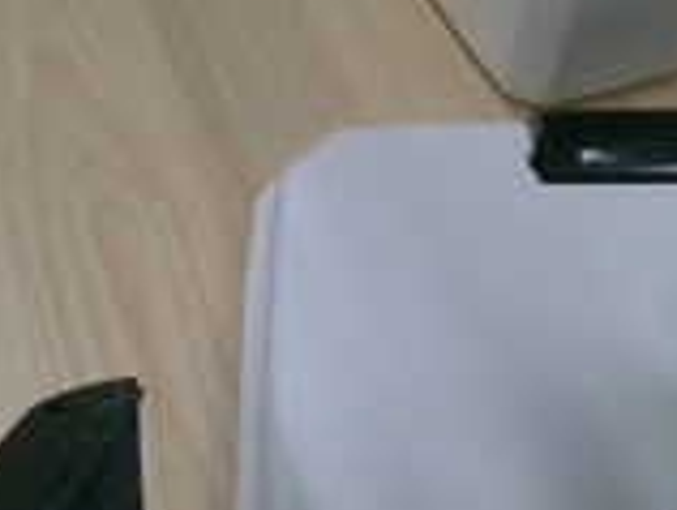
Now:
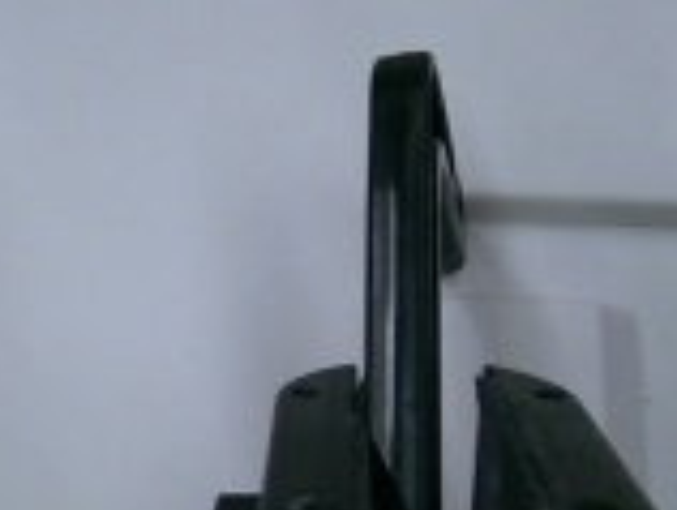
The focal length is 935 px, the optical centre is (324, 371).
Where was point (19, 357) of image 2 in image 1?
out of view
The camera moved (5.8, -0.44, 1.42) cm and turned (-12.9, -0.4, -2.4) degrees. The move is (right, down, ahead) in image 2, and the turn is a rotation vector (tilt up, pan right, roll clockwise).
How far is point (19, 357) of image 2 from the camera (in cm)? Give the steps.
Same point in image 1: out of view, so can't triangulate
Estimated depth ≈ 13.4 cm
